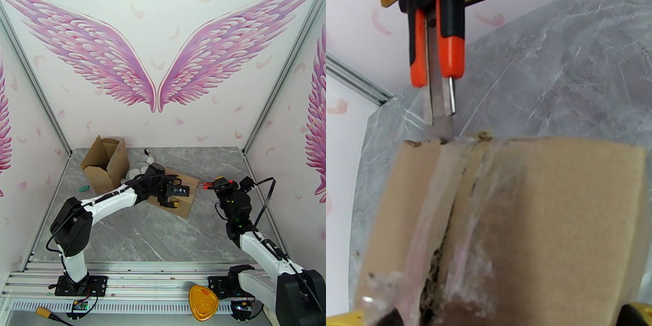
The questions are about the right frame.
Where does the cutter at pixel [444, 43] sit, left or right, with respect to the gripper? left
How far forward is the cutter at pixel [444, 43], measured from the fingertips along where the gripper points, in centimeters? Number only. 7.2
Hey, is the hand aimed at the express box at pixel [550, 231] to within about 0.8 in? no
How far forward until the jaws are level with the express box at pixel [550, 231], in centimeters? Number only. 1.1
